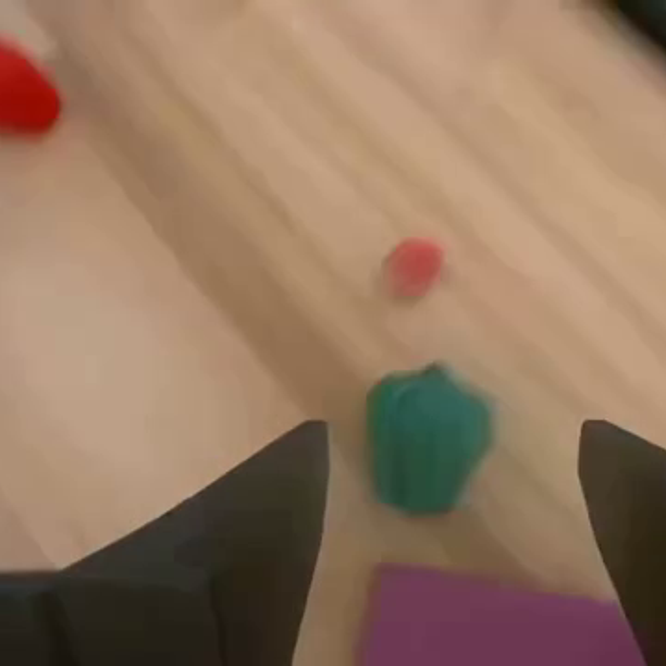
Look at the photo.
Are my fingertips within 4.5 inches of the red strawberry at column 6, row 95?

no

